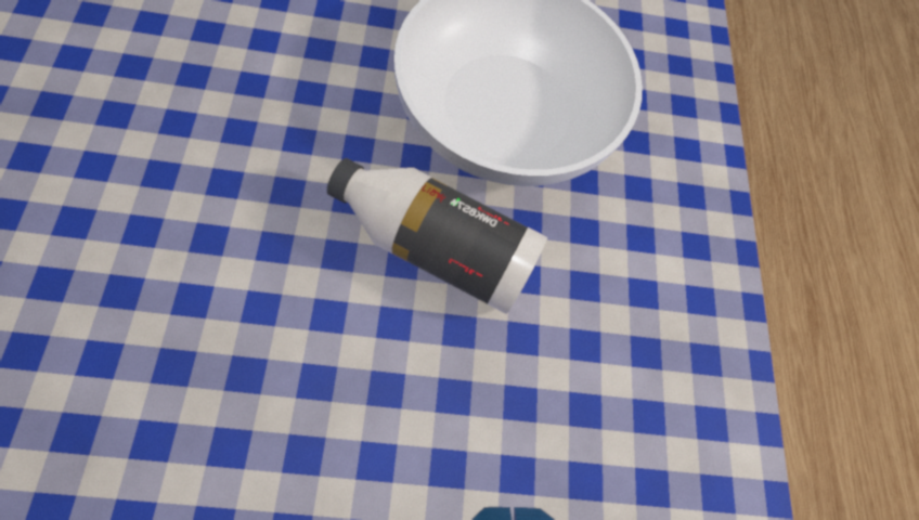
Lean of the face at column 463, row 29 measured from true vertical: 52 deg
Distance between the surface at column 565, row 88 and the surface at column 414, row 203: 8.1 inches
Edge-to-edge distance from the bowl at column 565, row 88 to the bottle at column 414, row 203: 0.7 inches
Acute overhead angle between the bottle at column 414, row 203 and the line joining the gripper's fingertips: 26 deg
